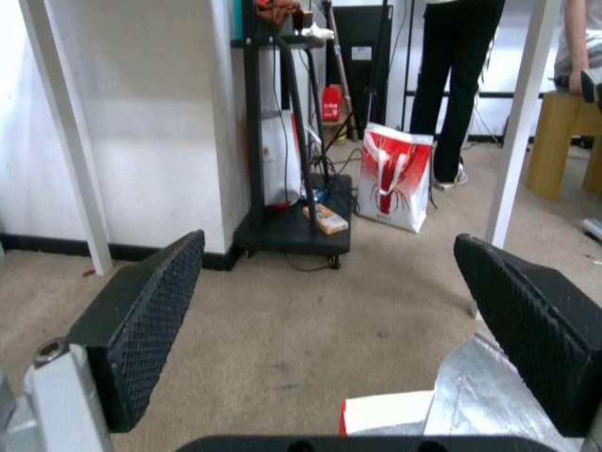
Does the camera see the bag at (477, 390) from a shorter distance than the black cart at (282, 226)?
yes
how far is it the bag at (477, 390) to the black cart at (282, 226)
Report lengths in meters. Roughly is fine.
0.84 m or so.
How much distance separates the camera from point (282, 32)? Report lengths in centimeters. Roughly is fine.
Roughly 95 cm.
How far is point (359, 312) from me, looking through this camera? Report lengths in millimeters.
I'd say 875 mm.
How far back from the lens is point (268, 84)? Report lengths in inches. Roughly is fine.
51 in.
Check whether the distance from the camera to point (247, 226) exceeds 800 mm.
yes
